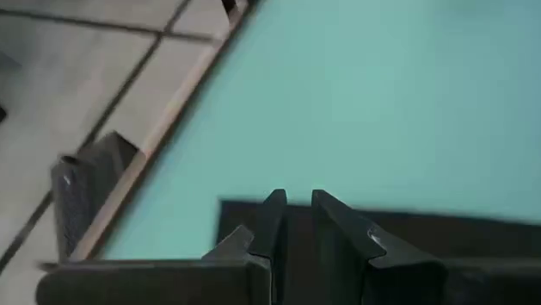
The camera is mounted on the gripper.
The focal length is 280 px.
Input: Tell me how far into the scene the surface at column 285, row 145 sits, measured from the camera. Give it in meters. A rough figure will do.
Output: Approx. 0.47 m
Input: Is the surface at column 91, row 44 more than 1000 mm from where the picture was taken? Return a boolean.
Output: True
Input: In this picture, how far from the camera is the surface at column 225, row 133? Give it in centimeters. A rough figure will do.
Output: Approx. 50 cm
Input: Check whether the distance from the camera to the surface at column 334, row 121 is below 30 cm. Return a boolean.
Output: False
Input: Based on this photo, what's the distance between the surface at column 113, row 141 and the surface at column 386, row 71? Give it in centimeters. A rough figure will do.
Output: Approx. 84 cm
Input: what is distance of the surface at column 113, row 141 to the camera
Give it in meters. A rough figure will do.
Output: Approx. 0.91 m
